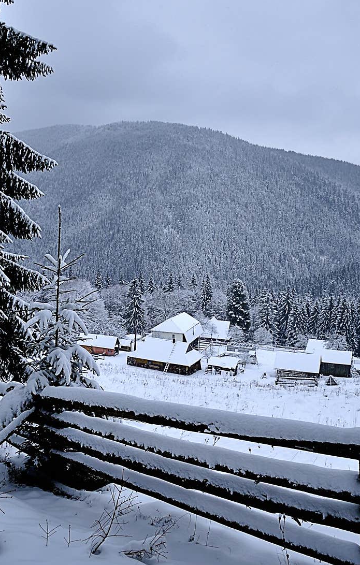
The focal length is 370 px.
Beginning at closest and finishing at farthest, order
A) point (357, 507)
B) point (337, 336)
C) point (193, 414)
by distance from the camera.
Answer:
1. point (357, 507)
2. point (193, 414)
3. point (337, 336)

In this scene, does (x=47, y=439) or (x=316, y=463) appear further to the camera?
(x=316, y=463)

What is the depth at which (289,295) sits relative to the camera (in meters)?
76.7

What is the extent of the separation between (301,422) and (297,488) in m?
0.51

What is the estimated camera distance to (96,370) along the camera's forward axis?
547cm

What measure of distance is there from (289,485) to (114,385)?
2235 cm

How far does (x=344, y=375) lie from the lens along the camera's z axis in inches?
1977

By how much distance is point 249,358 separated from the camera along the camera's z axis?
2143 inches

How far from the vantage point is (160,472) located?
3839 millimetres

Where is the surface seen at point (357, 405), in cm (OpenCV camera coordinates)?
(987, 679, 2098)

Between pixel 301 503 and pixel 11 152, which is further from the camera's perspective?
pixel 11 152

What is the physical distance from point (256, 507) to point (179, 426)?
3.06 ft

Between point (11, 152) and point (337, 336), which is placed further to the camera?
point (337, 336)

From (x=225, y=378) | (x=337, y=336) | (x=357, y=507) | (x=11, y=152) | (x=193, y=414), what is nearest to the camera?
(x=357, y=507)

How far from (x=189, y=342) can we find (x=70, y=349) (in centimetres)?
5108

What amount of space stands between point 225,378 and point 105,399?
117 ft

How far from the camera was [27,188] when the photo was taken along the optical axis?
7754 millimetres

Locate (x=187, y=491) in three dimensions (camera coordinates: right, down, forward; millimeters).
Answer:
(82, 2065, 3880)

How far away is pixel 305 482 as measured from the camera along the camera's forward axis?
3035mm

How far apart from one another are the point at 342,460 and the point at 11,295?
34.9 ft

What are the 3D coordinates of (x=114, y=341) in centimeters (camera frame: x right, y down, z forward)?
(-965, 849, 5629)

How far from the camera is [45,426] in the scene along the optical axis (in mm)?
4870

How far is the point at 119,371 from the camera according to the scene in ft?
120
